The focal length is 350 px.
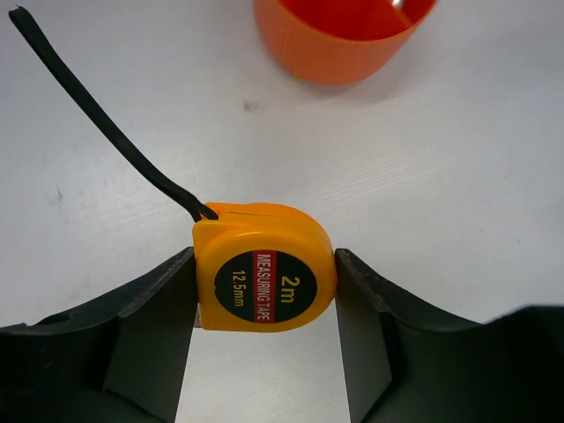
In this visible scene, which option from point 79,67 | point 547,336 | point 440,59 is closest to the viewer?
point 547,336

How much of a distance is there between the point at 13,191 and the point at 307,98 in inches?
11.63

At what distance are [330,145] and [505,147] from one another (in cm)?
19.3

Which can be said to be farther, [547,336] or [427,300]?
[427,300]

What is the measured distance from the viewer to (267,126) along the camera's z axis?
346 mm

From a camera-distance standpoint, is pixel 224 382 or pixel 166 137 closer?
pixel 224 382

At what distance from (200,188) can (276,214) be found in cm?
21.3

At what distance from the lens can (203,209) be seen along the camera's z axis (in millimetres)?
132

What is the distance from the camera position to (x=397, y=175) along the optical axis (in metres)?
0.353

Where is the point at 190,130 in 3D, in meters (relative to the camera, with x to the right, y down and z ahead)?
(-0.086, -0.085, 0.339)

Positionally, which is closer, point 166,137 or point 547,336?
point 547,336

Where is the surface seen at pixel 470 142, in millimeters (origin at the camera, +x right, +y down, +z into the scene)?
(205, -80, 365)

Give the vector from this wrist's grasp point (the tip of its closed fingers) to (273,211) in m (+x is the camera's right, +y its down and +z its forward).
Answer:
(0.004, -0.019, -0.012)

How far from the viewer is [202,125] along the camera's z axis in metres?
0.340

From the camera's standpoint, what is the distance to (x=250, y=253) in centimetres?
12.7

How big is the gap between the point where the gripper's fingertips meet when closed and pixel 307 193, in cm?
20.0

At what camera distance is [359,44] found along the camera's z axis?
25.8 cm

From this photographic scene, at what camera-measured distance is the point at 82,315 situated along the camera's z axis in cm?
7.6

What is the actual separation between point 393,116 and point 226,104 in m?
0.174

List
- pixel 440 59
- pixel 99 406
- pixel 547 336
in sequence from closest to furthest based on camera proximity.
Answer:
pixel 547 336
pixel 99 406
pixel 440 59

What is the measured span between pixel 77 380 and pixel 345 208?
0.304m

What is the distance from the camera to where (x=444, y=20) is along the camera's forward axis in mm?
379

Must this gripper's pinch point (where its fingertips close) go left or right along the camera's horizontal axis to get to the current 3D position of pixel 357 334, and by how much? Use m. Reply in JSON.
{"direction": "right", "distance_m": 0.029}

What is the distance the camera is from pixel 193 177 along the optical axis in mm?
334

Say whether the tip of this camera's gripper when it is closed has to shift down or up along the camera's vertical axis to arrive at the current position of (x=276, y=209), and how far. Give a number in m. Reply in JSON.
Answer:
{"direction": "up", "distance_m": 0.020}

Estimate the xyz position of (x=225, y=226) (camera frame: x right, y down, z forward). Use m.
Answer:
(-0.020, 0.003, 0.127)

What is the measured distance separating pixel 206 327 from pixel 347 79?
261 millimetres
